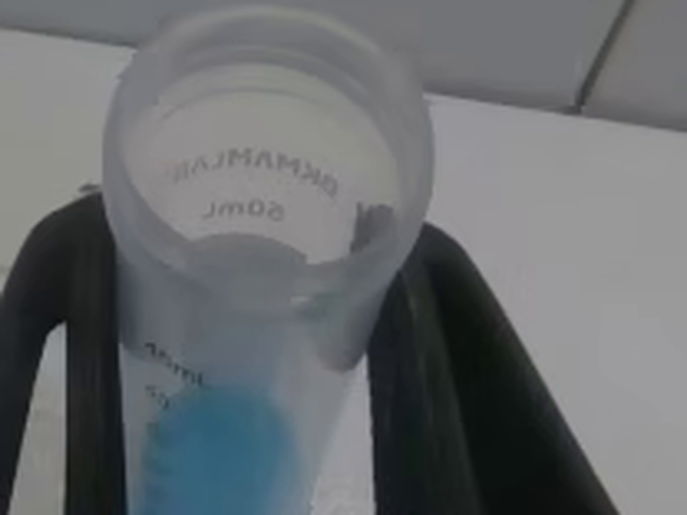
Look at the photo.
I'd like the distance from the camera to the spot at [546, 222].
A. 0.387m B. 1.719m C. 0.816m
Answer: A.
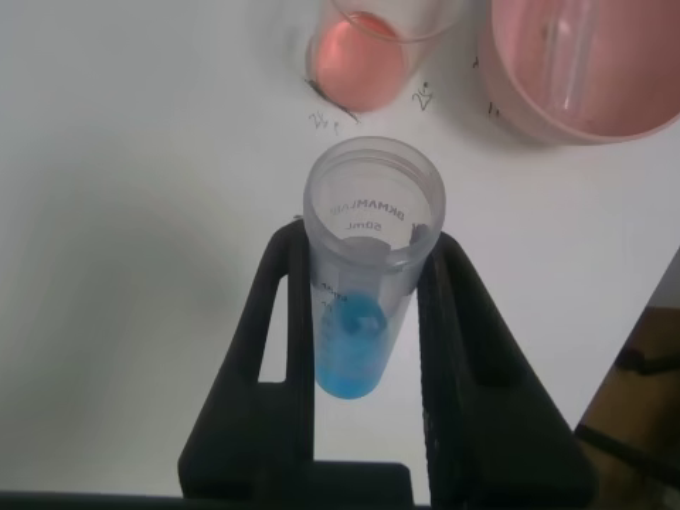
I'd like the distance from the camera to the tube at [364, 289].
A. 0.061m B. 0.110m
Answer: B.
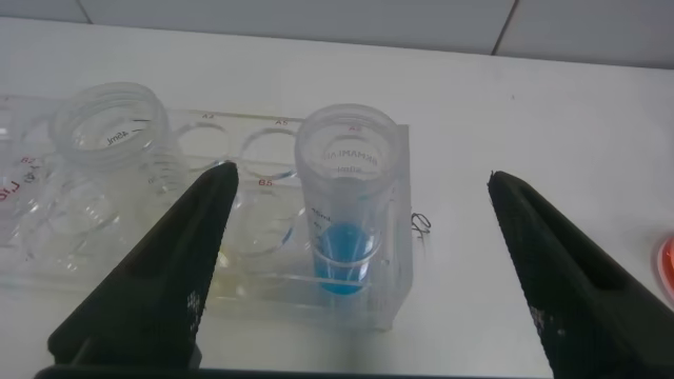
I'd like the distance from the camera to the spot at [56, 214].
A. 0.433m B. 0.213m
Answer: B.
